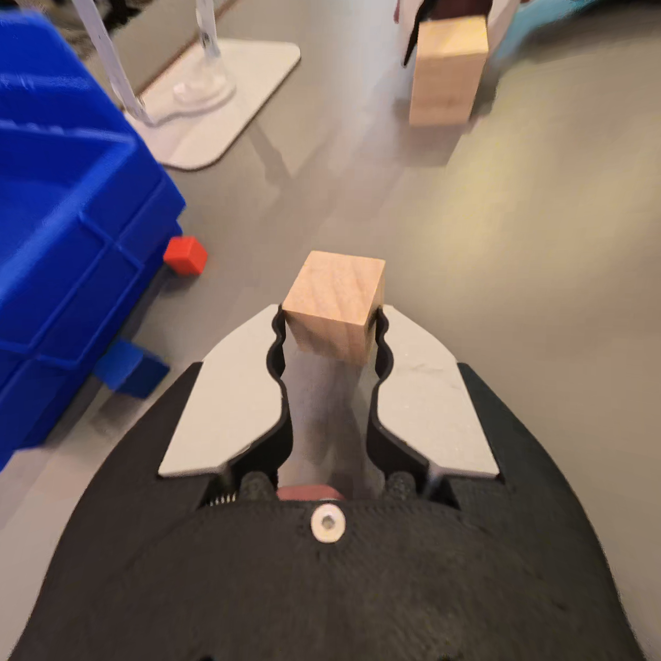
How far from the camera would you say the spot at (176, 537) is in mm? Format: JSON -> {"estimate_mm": 47}
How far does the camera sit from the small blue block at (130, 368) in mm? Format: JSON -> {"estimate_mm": 168}
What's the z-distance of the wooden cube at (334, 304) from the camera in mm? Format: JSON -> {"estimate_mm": 121}
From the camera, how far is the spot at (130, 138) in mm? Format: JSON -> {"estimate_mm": 171}
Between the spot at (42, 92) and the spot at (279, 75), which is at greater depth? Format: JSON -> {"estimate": "spot at (279, 75)"}
